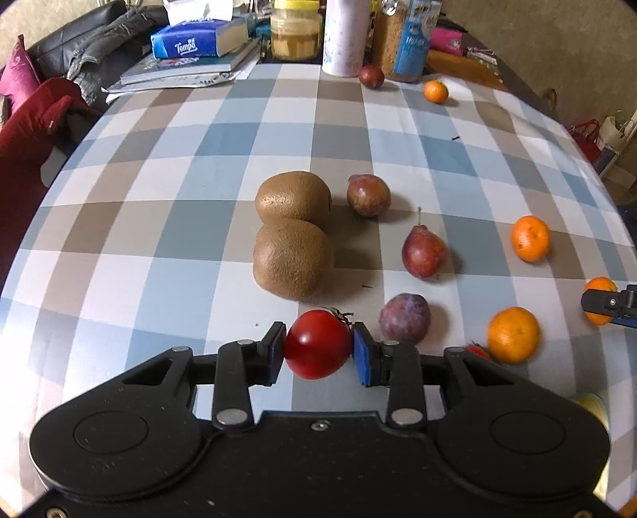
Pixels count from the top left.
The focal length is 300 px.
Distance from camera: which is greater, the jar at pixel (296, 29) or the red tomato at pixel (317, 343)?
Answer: the jar
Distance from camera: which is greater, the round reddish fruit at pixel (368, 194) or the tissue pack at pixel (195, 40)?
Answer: the tissue pack
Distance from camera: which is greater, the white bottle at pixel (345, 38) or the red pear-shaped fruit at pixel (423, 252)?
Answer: the white bottle
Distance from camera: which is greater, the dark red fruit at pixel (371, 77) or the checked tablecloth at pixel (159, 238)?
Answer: the dark red fruit
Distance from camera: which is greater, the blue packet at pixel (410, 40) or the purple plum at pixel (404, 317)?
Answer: the blue packet
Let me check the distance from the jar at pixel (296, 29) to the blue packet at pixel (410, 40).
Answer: 18 centimeters
